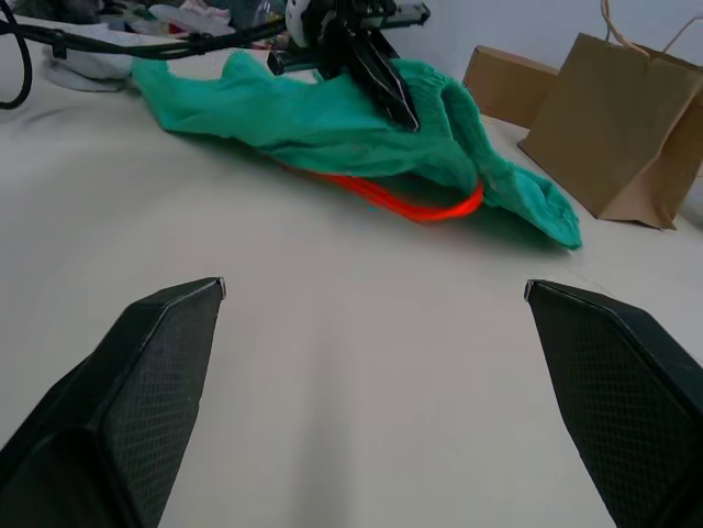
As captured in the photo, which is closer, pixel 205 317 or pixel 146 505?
pixel 146 505

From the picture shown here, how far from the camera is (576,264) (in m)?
0.362

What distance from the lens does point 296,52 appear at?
0.337 m

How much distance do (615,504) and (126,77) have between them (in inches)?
18.74

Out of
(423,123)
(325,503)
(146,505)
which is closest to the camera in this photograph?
(146,505)

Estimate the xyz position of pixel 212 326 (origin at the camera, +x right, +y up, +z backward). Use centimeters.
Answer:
(-3.1, -1.5, -9.7)

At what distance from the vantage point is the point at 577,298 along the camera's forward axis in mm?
82

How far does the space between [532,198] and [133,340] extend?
338 millimetres

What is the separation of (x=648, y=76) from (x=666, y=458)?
1.675ft

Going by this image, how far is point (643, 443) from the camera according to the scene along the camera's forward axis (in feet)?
0.203

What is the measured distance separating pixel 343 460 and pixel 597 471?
116 mm

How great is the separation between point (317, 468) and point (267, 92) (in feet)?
0.924

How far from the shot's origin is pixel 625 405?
0.066 metres

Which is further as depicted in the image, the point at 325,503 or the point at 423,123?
the point at 423,123

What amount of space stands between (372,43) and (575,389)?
0.973 feet

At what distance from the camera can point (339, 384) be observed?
7.88 inches

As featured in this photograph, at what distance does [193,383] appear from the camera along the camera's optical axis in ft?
0.271

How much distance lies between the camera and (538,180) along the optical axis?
38.0cm

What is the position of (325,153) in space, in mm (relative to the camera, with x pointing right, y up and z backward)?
(-20, 83, -334)

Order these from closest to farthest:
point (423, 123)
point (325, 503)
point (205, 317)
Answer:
point (205, 317) → point (325, 503) → point (423, 123)

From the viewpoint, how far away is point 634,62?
0.456 m

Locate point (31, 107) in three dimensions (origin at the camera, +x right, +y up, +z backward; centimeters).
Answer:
(-26.9, 12.8, -35.7)
